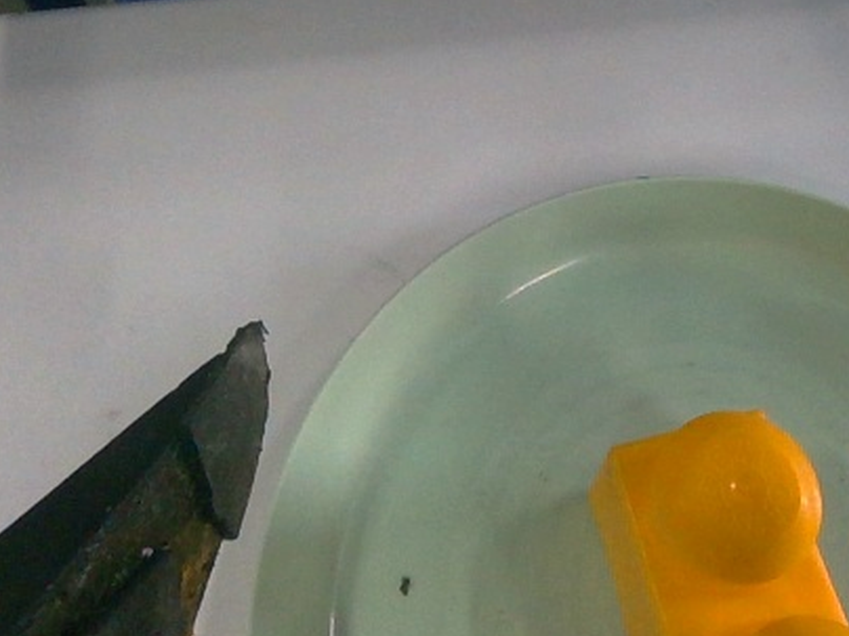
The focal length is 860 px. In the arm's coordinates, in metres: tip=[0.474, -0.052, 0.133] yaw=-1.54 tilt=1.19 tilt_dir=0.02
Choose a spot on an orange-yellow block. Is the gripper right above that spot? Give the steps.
Orange-yellow block: pixel (709, 506)
Spot straight below the gripper: (576, 580)
Offset right in the picture ~ 0.018 m
Offset up in the picture ~ -0.002 m
Picture right, in the arm's axes = (cos(yaw), sin(yaw)) = (cos(-1.54), sin(-1.54)) = (0.031, -1.000)
Picture up, in the arm's axes = (-sin(yaw), cos(yaw)) = (1.000, 0.031)
Move = offset right * picture right + offset up * picture up = 0.018 * (0.031, -1.000) + (-0.002) * (1.000, 0.031) = (-0.001, -0.018) m
Target = tip + move = (0.474, -0.052) + (-0.001, -0.018) = (0.473, -0.070) m
Distance to move = sqrt((-0.001)**2 + (-0.018)**2) = 0.018 m
Lined up (within 0.02 m)? 0.018 < 0.02, so yes
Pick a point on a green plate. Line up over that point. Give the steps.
Green plate: pixel (620, 311)
Spot straight below the gripper: (576, 580)
Offset right in the picture ~ 0.014 m
Offset up in the picture ~ 0.061 m
Picture right, in the arm's axes = (cos(yaw), sin(yaw)) = (cos(-1.54), sin(-1.54)) = (0.031, -1.000)
Picture up, in the arm's axes = (-sin(yaw), cos(yaw)) = (1.000, 0.031)
Move = offset right * picture right + offset up * picture up = 0.014 * (0.031, -1.000) + 0.061 * (1.000, 0.031) = (0.061, -0.012) m
Target = tip + move = (0.474, -0.052) + (0.061, -0.012) = (0.535, -0.064) m
Distance to move = sqrt(0.061**2 + (-0.012)**2) = 0.062 m
Lined up already (within 0.02 m)? 0.062 >= 0.02, so no
